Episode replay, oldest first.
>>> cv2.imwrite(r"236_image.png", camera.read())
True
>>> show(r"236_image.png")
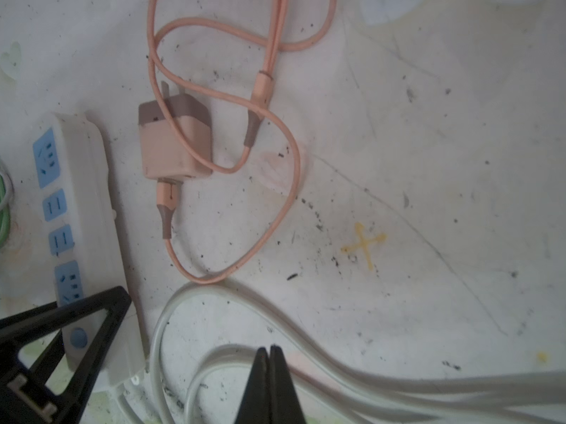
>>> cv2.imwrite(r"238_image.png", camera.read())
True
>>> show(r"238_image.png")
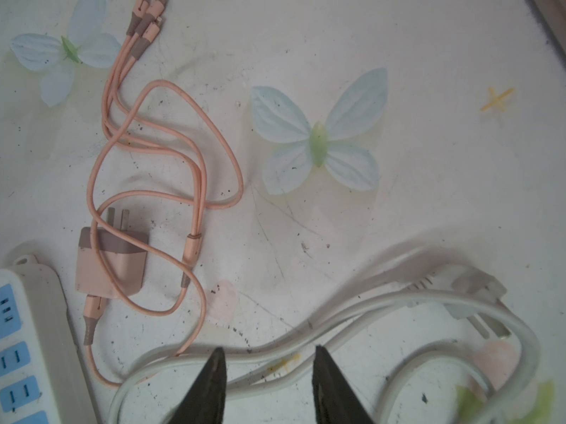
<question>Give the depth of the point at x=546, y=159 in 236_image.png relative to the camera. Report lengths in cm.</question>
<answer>~12.3 cm</answer>
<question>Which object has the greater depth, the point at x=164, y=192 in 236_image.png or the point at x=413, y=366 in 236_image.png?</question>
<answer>The point at x=164, y=192 in 236_image.png</answer>
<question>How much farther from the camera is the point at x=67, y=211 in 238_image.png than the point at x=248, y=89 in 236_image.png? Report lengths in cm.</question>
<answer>3.6 cm</answer>
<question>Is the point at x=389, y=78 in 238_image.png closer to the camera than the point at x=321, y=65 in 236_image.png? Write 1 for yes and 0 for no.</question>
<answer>0</answer>
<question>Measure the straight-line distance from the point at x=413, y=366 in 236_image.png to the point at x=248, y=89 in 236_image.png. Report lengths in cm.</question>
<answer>~18.7 cm</answer>
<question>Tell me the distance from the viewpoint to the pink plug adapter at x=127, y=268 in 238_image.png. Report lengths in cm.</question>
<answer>~16.6 cm</answer>
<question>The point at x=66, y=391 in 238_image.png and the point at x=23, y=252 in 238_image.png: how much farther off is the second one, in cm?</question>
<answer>~3.3 cm</answer>
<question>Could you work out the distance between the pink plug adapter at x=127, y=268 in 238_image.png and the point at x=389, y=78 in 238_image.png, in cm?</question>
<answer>~23.5 cm</answer>
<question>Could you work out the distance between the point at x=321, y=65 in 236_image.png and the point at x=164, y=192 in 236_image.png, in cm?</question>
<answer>~12.5 cm</answer>
